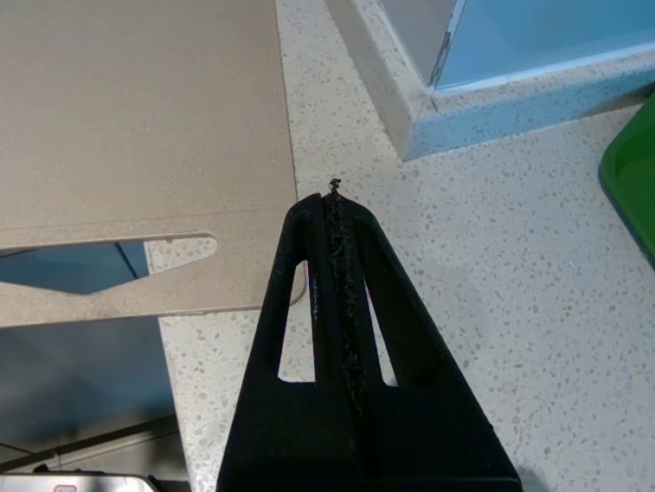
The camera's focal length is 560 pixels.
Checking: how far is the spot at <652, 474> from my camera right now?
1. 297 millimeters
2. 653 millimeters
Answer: 1
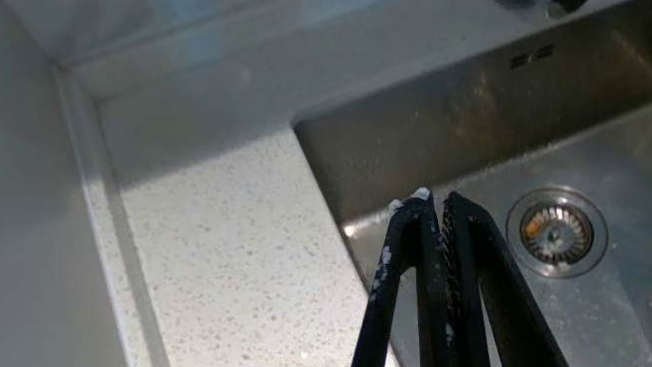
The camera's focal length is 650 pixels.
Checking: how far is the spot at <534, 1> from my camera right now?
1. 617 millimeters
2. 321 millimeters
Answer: 1
